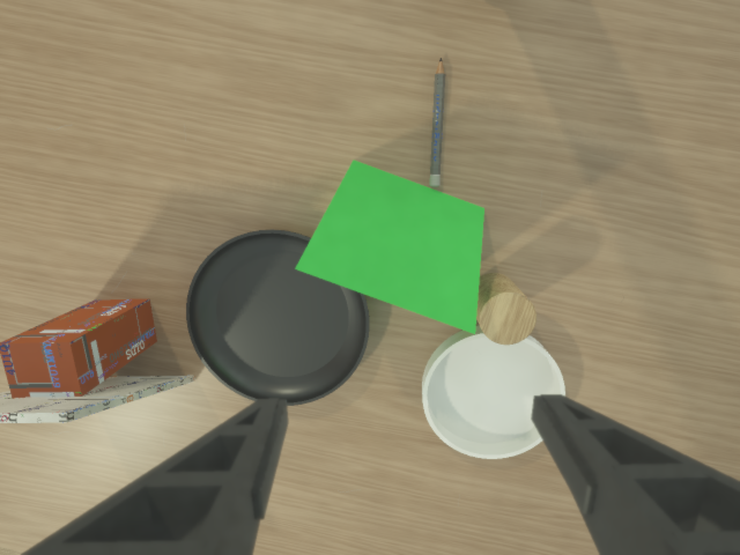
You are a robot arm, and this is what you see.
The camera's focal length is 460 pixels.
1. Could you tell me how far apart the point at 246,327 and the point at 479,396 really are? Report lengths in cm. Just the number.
25.3
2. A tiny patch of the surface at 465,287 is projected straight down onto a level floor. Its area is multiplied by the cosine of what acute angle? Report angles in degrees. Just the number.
61
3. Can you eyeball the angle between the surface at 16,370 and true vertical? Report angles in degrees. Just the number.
90
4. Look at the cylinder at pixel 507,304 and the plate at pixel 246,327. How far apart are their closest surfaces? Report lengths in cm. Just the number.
9.8
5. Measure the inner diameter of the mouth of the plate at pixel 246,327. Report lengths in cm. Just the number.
17.7
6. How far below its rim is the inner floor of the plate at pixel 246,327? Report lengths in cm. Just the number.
2.0
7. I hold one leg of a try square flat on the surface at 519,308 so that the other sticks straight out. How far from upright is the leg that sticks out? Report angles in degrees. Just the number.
0
